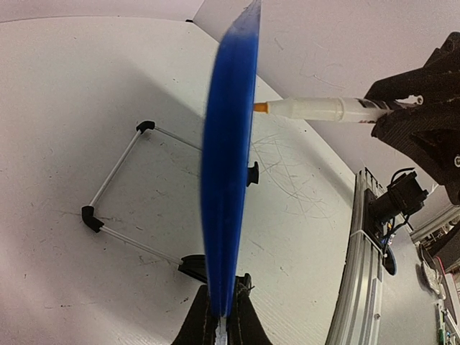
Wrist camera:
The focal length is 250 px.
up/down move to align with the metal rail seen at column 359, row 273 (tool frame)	Down by 22.8 centimetres.
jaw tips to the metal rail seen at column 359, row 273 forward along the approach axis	17.8 centimetres.
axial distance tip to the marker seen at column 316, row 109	2.3 centimetres.
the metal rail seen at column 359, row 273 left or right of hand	Right.
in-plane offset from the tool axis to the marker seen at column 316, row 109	Right by 3.4 centimetres / up by 7.0 centimetres.
